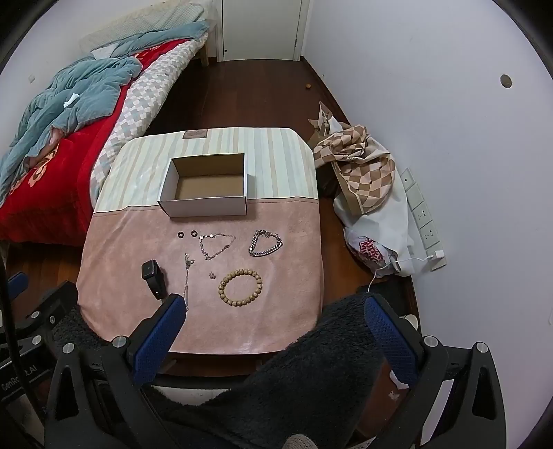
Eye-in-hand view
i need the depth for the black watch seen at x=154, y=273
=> roughly 34.5 centimetres
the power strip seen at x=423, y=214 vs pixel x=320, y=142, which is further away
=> pixel x=320, y=142
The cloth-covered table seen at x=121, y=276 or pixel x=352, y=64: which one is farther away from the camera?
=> pixel x=352, y=64
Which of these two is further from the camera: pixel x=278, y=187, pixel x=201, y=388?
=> pixel x=278, y=187
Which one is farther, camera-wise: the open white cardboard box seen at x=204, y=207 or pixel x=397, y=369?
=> the open white cardboard box seen at x=204, y=207
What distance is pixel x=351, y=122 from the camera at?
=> roughly 121.2 centimetres
